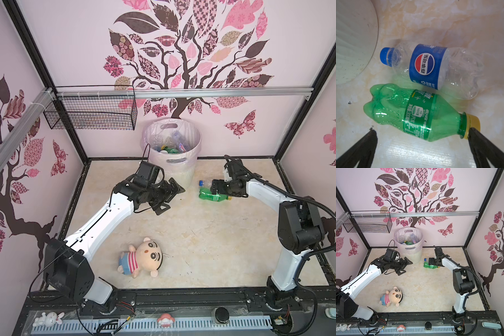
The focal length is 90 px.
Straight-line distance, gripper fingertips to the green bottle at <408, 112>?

31 mm

